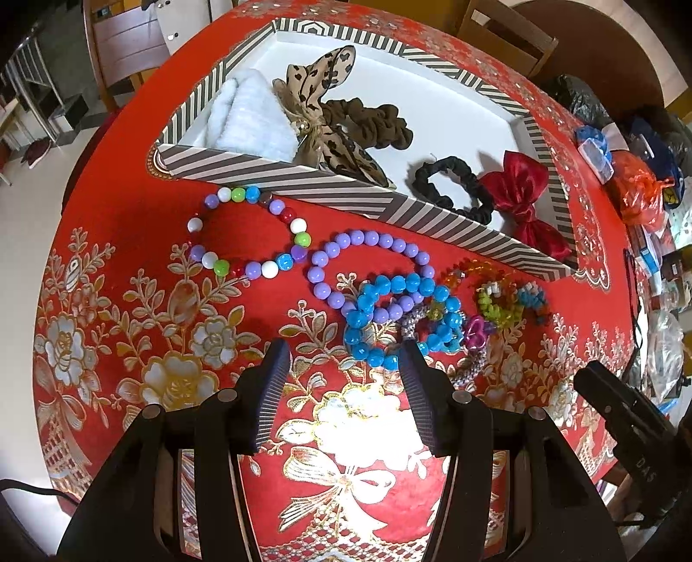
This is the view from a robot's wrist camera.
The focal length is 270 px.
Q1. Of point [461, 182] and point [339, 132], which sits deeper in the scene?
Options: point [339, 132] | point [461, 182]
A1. point [461, 182]

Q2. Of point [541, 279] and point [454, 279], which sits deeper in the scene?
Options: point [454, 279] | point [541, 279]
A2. point [541, 279]

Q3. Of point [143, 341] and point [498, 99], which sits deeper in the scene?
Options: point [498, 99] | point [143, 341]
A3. point [498, 99]

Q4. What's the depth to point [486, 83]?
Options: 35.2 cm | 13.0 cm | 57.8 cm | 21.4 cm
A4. 21.4 cm

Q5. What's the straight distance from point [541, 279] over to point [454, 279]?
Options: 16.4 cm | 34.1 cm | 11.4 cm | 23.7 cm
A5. 11.4 cm

